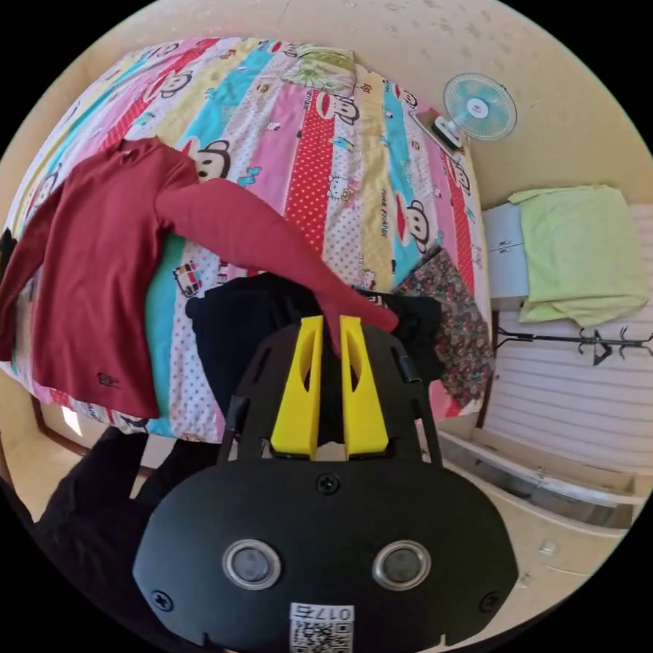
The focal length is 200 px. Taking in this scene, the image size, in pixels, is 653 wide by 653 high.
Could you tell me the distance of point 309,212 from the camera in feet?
1.392

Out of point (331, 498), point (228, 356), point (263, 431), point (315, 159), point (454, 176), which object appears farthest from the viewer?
point (454, 176)

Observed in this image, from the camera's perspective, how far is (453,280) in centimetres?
57.4

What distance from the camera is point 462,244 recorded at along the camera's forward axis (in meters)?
0.620

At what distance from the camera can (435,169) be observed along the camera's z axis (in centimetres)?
58.4

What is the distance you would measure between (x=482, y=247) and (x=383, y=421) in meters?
0.953

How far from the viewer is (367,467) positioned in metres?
0.048

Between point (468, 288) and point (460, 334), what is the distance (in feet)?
0.626

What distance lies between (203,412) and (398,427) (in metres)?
0.416

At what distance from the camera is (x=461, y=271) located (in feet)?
2.014

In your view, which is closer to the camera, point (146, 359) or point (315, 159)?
point (146, 359)

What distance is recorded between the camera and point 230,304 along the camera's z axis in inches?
11.25

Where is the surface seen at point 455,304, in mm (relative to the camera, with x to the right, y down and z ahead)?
(410, -68, 573)

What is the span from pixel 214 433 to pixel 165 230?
42.9 cm

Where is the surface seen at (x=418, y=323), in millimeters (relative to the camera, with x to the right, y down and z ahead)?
(212, -7, 445)

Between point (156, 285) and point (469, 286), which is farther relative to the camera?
point (469, 286)

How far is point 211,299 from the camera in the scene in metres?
0.287

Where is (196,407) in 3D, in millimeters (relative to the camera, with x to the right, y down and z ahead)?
(-259, 161, 342)

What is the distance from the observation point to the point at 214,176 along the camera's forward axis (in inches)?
13.44

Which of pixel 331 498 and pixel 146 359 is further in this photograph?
pixel 146 359

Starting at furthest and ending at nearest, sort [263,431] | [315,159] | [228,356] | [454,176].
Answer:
[454,176], [315,159], [228,356], [263,431]

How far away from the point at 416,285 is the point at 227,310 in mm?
470

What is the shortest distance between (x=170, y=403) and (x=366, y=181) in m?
0.711
